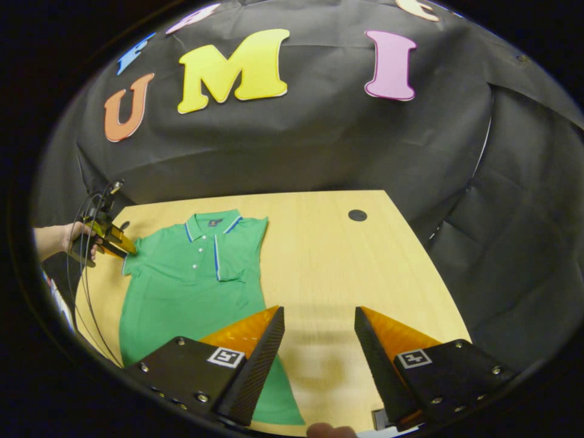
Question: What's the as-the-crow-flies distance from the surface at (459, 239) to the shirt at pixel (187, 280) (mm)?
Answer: Approximately 992 millimetres.

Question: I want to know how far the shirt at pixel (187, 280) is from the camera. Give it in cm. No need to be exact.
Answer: Approximately 38 centimetres.

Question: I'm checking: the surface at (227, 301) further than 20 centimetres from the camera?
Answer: Yes.

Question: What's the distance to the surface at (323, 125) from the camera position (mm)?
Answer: Approximately 501 millimetres.

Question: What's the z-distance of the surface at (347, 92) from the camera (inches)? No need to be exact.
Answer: Approximately 17 inches.

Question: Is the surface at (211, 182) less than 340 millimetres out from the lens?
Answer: No.

